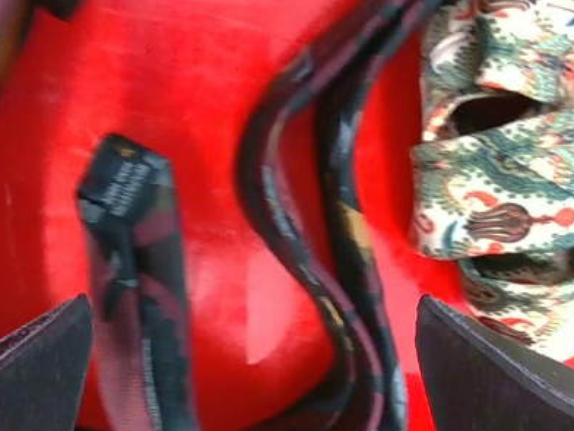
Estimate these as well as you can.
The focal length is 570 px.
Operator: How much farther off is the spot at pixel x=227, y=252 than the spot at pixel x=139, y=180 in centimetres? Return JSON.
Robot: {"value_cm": 3.1}
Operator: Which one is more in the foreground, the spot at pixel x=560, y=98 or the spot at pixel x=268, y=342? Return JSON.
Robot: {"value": "spot at pixel x=560, y=98"}
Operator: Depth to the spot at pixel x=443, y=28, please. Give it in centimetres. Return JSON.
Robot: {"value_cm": 18.1}
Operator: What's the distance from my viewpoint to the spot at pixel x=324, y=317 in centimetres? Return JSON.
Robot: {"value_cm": 20.1}
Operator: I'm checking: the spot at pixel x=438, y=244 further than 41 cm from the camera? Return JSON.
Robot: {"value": false}
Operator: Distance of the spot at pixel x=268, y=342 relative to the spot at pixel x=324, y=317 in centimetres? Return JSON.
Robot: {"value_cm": 2.7}
